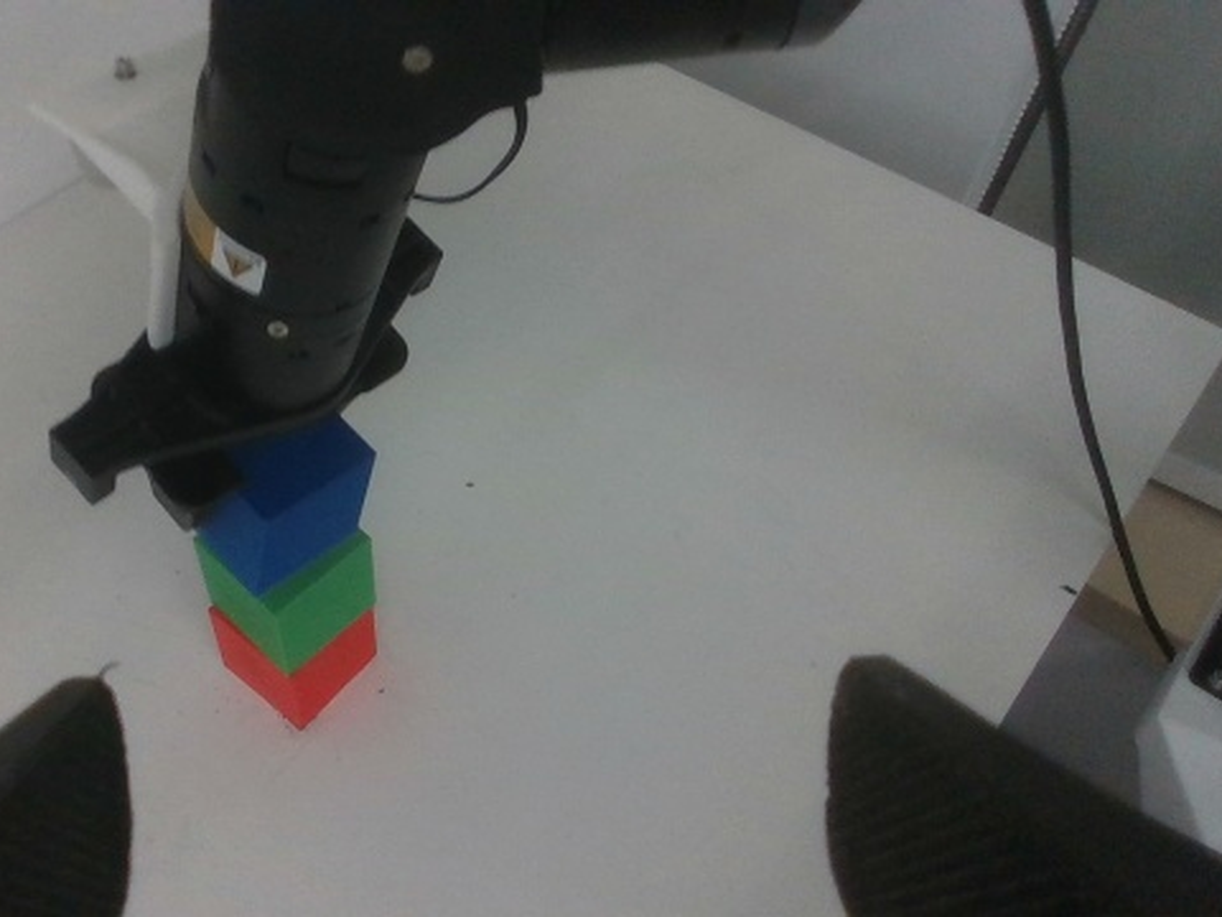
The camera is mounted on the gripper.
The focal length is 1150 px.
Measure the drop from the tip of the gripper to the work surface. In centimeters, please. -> I'd estimate 36.7 centimetres.
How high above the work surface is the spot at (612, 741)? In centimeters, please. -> Its height is 0.0 centimetres.
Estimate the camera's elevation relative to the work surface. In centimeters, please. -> The camera is at 48.0 centimetres.
